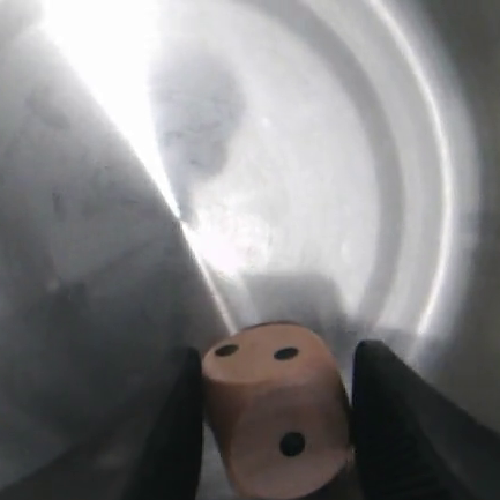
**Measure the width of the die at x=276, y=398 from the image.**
2.8 cm or so.

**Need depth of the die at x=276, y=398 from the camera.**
11.5 cm, roughly.

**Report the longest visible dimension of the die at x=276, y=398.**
Maybe 4.0 cm.

